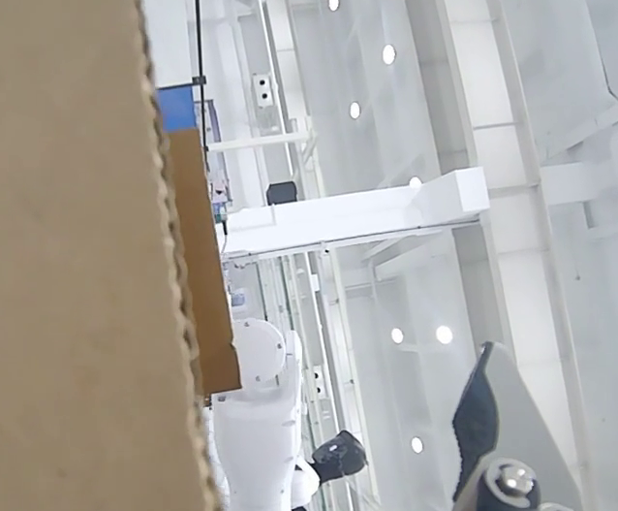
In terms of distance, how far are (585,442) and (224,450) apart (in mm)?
5813

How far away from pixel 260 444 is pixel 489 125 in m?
5.492

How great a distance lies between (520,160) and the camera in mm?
5425

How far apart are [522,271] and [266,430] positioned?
5.314m

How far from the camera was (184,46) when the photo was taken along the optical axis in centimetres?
351.6

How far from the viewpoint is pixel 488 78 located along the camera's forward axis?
546.2cm

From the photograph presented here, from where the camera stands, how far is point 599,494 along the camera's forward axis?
4.957 meters

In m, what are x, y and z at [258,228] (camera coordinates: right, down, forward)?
(-0.663, -0.352, 6.174)

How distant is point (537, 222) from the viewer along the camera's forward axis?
17.666 ft

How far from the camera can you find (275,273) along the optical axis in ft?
24.905

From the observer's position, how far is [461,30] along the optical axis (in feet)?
17.918

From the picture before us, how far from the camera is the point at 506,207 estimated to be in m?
5.323

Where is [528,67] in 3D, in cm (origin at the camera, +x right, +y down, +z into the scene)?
(227.9, -195.3, 537.6)

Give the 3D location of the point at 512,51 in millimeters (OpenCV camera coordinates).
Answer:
(2137, -2138, 5435)

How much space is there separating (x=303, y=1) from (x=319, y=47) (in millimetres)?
716

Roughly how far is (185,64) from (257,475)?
12.395ft

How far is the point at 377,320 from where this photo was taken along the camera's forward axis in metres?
7.129
